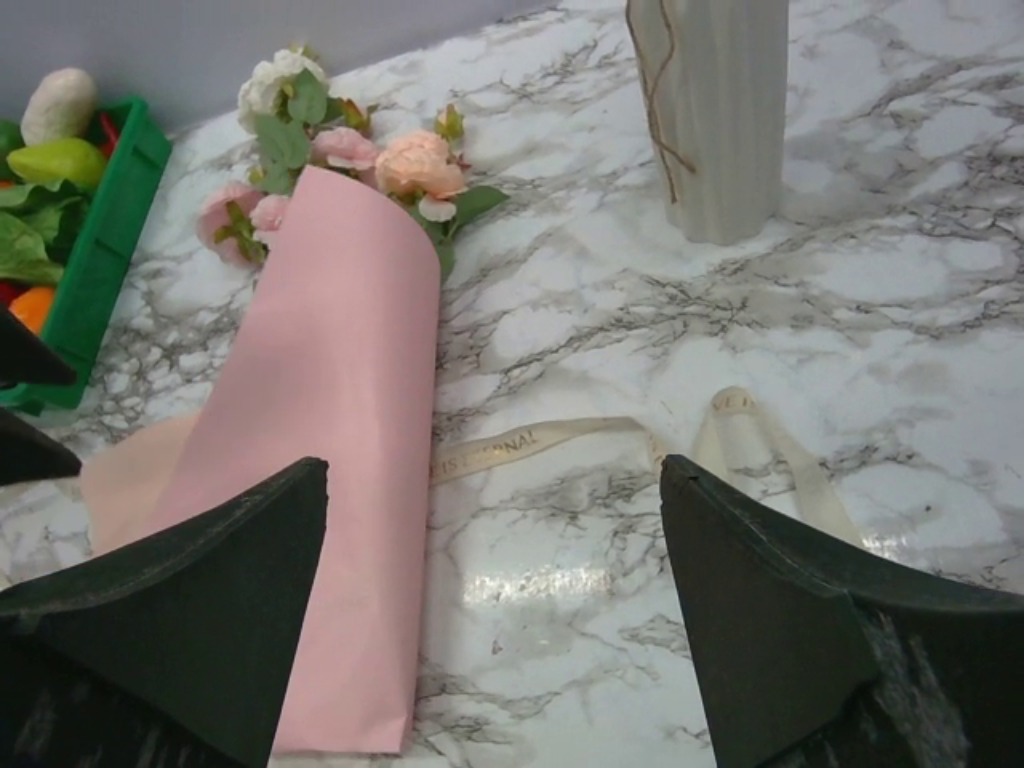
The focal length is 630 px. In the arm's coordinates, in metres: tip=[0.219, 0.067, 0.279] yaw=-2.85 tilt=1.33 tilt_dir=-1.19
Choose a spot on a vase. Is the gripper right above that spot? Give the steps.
Vase: pixel (709, 55)
Going straight down, the gripper lands at: (653, 601)
Error right in the picture ~ 0.077 m
Error up in the picture ~ 0.239 m
Picture right, in the arm's axes = (cos(yaw), sin(yaw)) = (cos(-2.85), sin(-2.85)) = (-0.958, -0.287)
Picture up, in the arm's axes = (-sin(yaw), cos(yaw)) = (0.287, -0.958)
Move = error right * picture right + error up * picture up = 0.077 * (-0.958, -0.287) + 0.239 * (0.287, -0.958) = (-0.005, -0.251) m
Target = tip + move = (0.219, 0.067) + (-0.005, -0.251) = (0.214, -0.184) m
Distance to move = sqrt((-0.005)**2 + (-0.251)**2) = 0.251 m
Lined up (within 0.02 m)? 0.251 >= 0.02, so no
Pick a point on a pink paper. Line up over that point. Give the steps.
Pink paper: pixel (328, 368)
Going straight down, the gripper lands at: (653, 601)
Error right in the picture ~ -0.193 m
Error up in the picture ~ 0.152 m
Picture right, in the arm's axes = (cos(yaw), sin(yaw)) = (cos(-2.85), sin(-2.85)) = (-0.958, -0.287)
Picture up, in the arm's axes = (-sin(yaw), cos(yaw)) = (0.287, -0.958)
Move = error right * picture right + error up * picture up = -0.193 * (-0.958, -0.287) + 0.152 * (0.287, -0.958) = (0.229, -0.090) m
Target = tip + move = (0.219, 0.067) + (0.229, -0.090) = (0.448, -0.023) m
Distance to move = sqrt(0.229**2 + (-0.090)**2) = 0.246 m
Lined up to begin with (within 0.02 m)? 0.246 >= 0.02, so no
